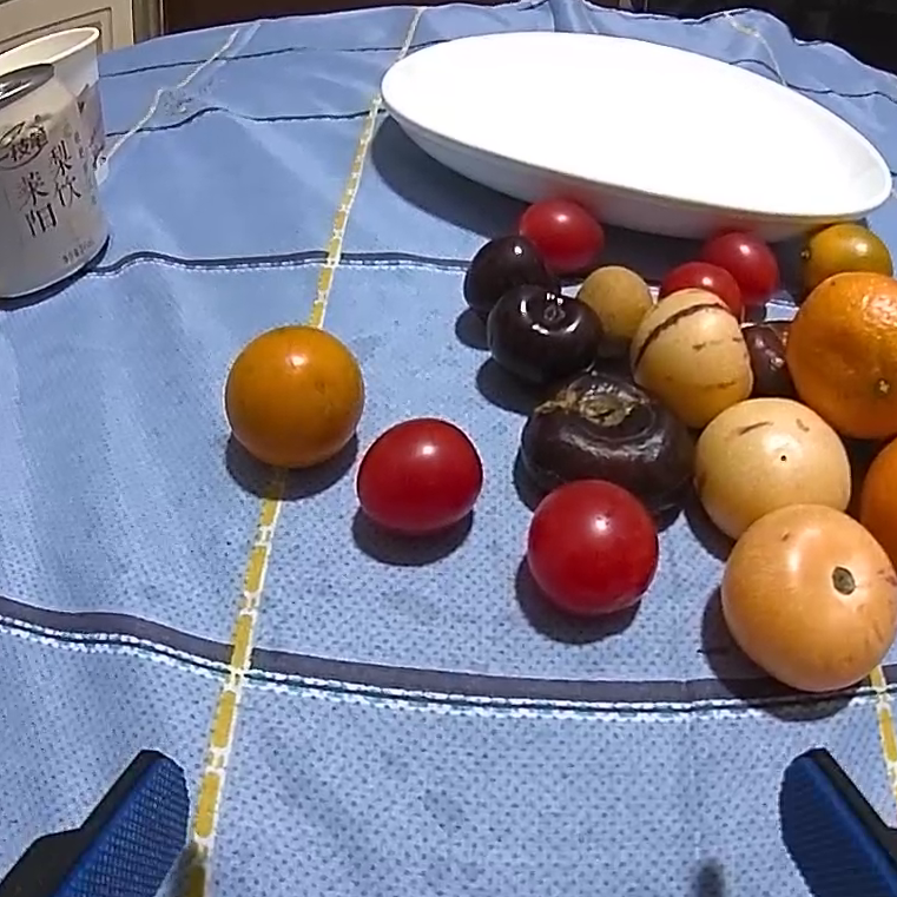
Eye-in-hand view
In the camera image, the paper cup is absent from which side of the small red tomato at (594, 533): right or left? right
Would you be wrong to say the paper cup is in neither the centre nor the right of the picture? no
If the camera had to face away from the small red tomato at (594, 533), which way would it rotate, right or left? left
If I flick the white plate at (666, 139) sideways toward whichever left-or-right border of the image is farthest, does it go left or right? left
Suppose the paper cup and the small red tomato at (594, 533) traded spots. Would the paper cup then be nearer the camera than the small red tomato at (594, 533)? yes
